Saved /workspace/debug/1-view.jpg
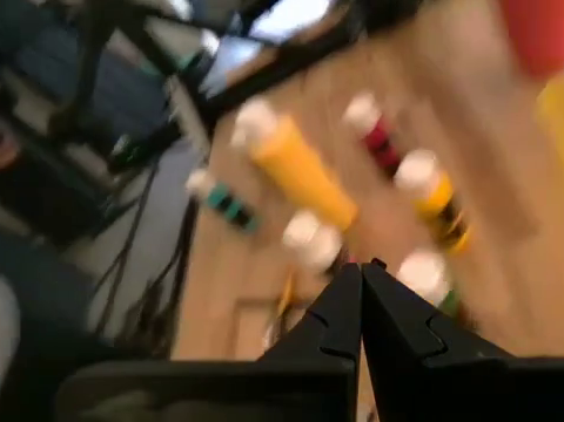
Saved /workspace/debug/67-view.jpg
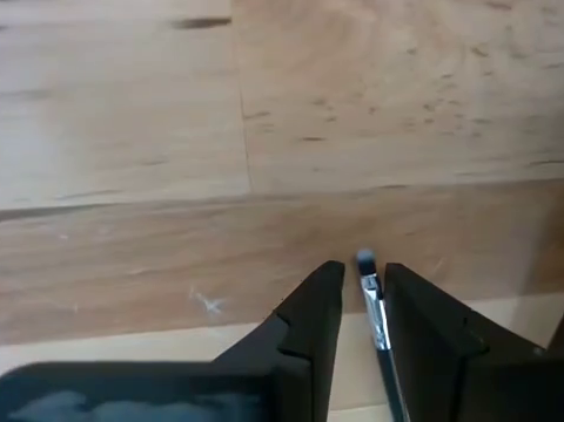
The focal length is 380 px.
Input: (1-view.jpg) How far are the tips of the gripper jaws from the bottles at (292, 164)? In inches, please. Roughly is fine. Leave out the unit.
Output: 9
